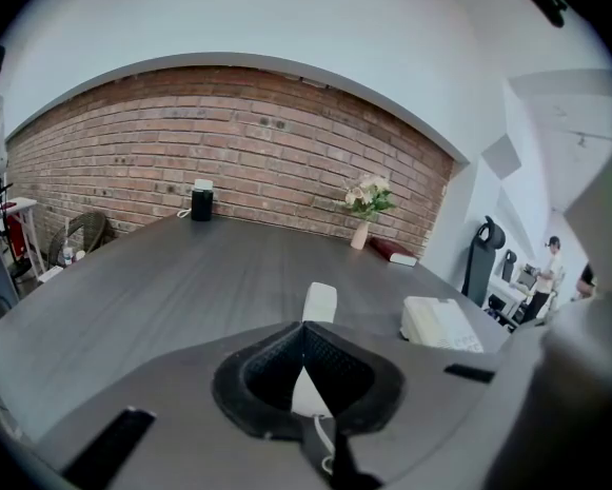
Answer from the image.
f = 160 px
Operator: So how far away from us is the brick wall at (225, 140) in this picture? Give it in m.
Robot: Somewhere near 0.554 m.
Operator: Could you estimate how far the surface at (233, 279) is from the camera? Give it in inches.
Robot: That's 11.7 in.
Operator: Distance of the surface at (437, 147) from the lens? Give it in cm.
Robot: Maybe 70.3 cm.
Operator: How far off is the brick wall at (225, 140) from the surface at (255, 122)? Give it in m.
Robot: I'd say 0.147 m.
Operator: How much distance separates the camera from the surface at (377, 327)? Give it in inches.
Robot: That's 10.5 in.
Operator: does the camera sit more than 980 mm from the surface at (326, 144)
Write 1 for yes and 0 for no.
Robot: 0
